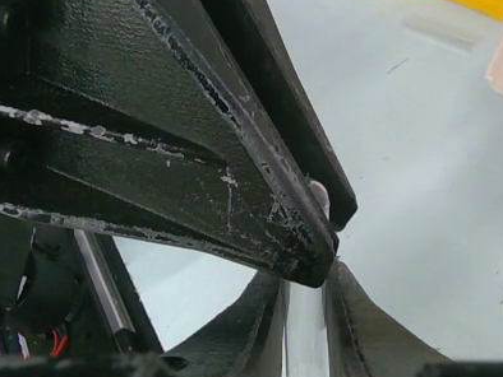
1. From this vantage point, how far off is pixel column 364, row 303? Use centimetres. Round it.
10 cm
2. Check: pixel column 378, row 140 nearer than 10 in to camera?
No
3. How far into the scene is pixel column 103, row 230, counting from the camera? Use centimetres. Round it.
11 cm
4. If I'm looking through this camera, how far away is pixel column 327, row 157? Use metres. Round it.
0.12 m
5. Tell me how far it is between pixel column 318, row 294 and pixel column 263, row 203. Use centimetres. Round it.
4 cm
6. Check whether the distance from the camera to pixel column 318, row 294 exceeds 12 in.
No
